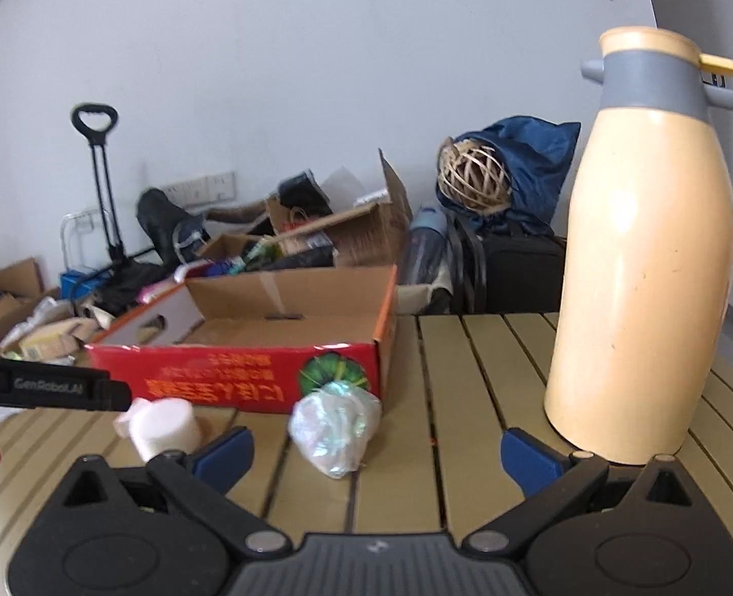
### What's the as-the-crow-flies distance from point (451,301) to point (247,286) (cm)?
30.1 cm

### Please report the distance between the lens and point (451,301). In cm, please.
54.9 cm

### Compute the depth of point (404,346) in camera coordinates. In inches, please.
17.4 in

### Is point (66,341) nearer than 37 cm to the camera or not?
no

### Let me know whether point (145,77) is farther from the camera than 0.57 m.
yes

